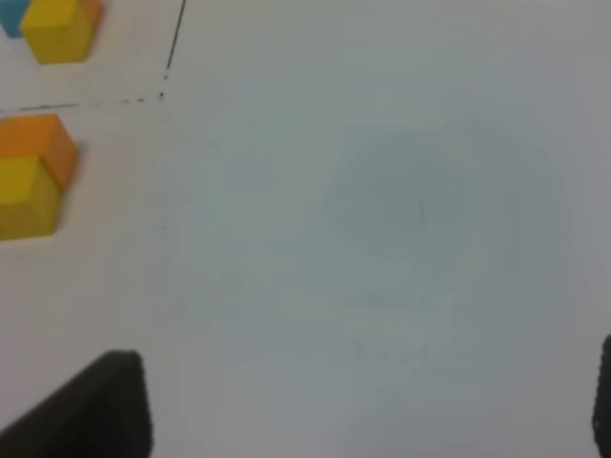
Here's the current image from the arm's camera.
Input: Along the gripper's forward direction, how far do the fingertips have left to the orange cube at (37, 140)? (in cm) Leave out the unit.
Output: 34
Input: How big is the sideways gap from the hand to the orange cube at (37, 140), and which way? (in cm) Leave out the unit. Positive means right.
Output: -21
